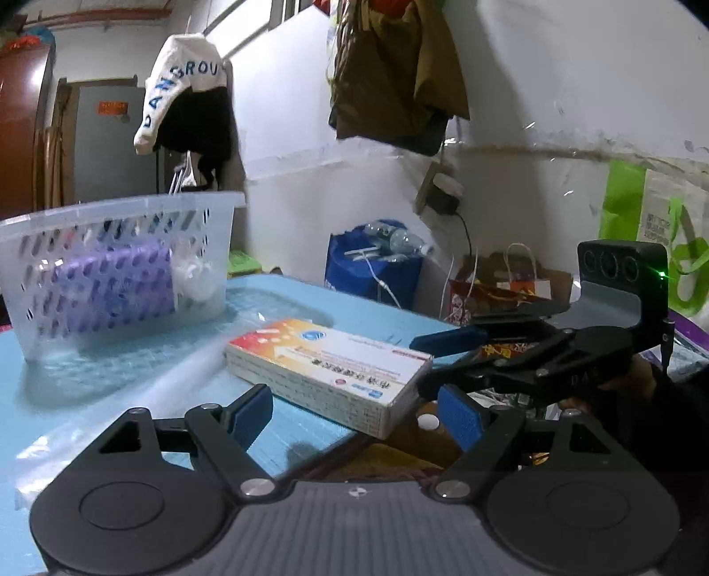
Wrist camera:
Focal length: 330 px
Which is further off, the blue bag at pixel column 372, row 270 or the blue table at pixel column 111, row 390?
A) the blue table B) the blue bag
B
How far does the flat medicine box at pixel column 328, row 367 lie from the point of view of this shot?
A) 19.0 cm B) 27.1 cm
A
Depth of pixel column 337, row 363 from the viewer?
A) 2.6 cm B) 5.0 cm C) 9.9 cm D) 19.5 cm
D
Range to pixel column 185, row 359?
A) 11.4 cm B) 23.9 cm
B
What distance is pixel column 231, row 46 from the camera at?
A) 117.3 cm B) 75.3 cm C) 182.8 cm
A
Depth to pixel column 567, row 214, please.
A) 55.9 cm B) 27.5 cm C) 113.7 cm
A
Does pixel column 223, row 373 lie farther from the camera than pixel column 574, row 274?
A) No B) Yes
A
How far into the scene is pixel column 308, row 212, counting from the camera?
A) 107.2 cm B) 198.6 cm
A
